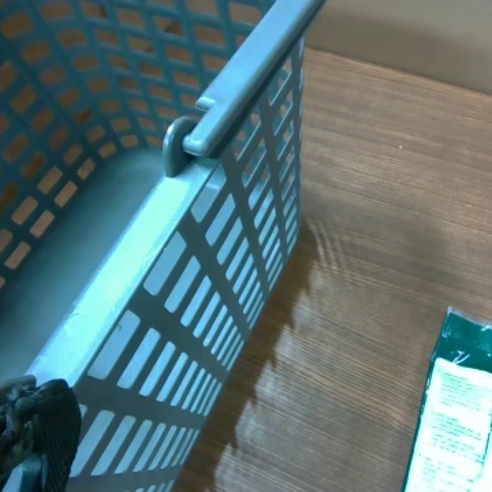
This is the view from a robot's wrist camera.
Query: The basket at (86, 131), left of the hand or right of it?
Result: Left.
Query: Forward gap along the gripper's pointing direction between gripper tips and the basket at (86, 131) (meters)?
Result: 0.373 meters.
